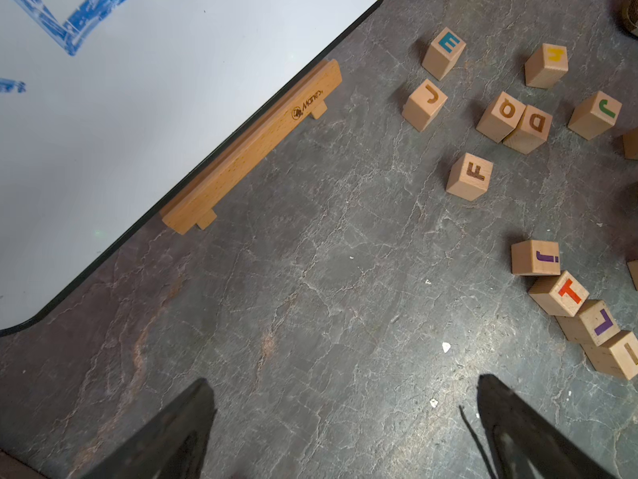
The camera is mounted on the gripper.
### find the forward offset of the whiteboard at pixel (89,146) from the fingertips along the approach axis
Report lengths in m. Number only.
0.106

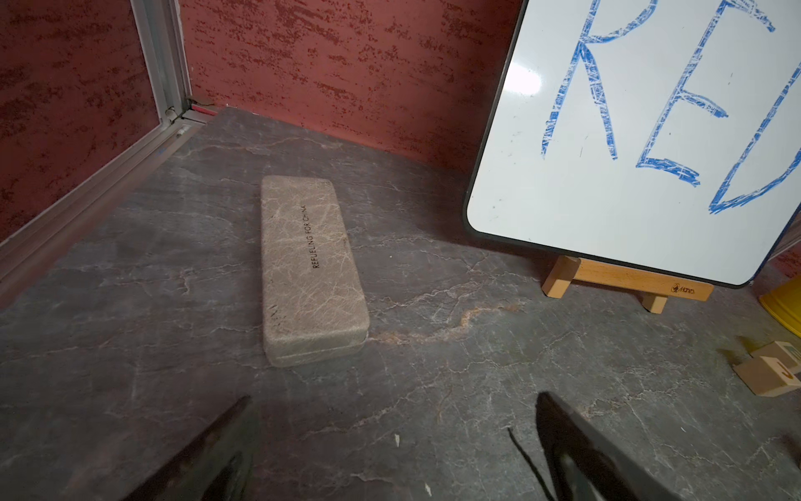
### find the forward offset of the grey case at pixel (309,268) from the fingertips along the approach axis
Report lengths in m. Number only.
0.109

